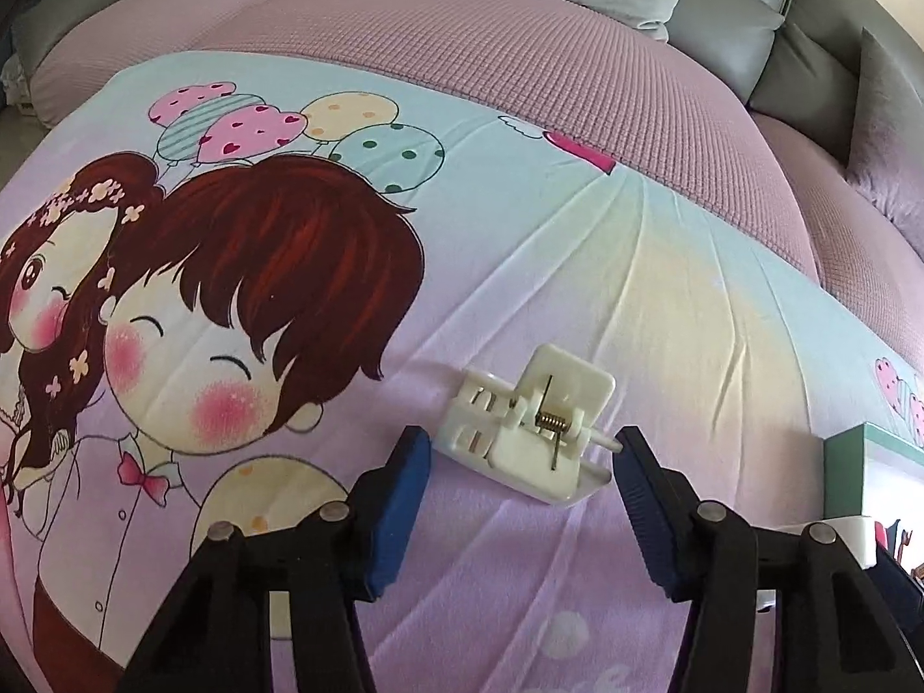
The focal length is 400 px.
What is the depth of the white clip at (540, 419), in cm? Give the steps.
Actual span ≈ 3.6 cm
Edge pixels: (509, 486), (571, 354)
Span in the image = √((571 − 509)² + (486 − 354)²) = 146 px
Distance = focal length × actual span / span in the image = 400 × 3.6 / 146 = 9.9 cm
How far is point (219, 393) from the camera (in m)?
0.11
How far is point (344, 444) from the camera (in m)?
0.12
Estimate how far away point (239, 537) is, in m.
0.06
